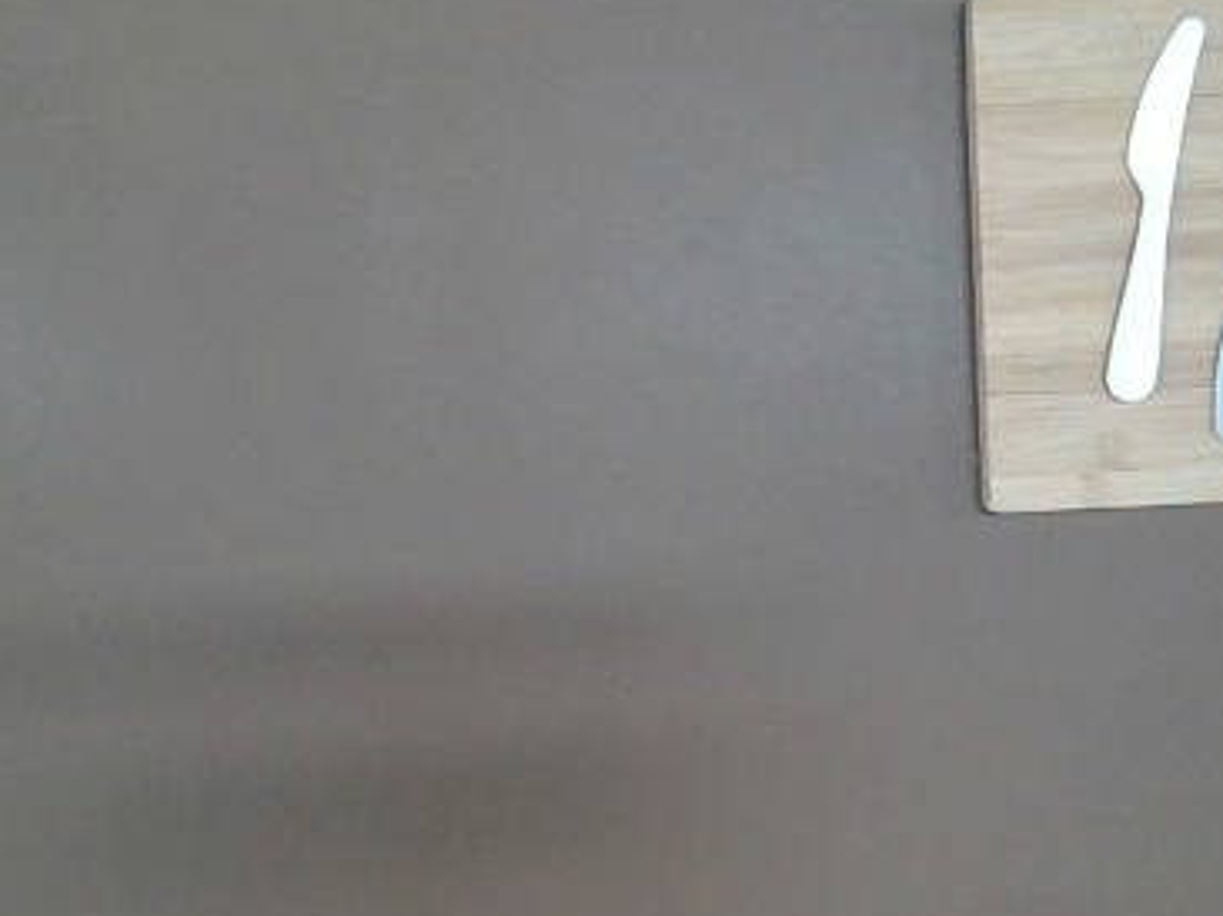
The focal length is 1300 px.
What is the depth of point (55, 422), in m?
0.631
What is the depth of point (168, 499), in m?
0.632
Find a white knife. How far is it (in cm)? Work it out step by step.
Pixel: (1161, 108)
Endpoints: (1124, 400), (1174, 32)
Size in pixels = sqrt((1174 - 1124)**2 + (400 - 32)**2) = 371 px
Real size ~ 16.7 cm
Depth = focal length * real size / size in pixels = 1300 * 16.7 / 371 = 58.5 cm
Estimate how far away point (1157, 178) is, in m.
0.585
